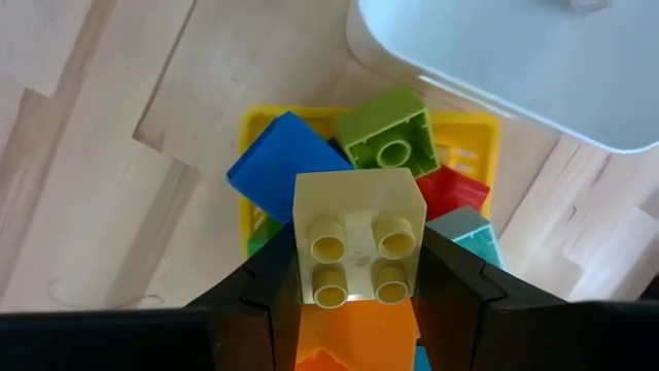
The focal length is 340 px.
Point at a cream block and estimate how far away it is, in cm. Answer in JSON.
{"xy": [357, 206], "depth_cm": 8.1}
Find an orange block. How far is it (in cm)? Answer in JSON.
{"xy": [365, 331], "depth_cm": 9.7}
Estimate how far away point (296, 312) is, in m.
0.082
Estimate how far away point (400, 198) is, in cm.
8.3
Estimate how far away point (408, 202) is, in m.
0.082
